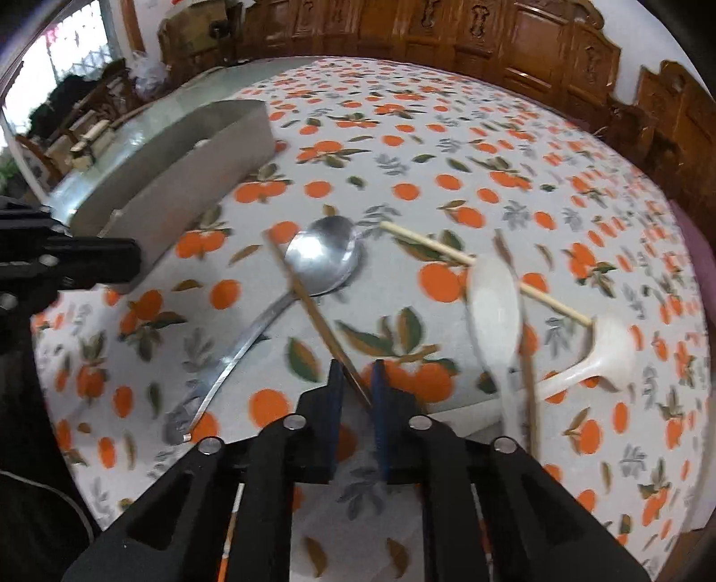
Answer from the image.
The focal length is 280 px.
[request] 400 millimeters — is point (343, 188) closer than that to the camera?
[reply] yes
[request] How far is point (314, 280) from where the picture was taken? Report lengths in millimeters.
[reply] 154
[request] Tell me the distance from the camera to point (129, 309). Report lengths in millimeters.
[reply] 153
